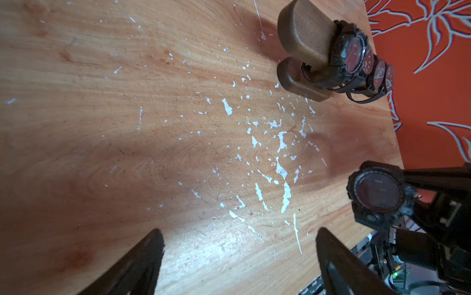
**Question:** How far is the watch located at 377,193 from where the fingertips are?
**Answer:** ~175 mm

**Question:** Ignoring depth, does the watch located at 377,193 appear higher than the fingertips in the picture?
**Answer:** yes

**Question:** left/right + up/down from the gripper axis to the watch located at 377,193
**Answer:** 153 mm right and 41 mm down

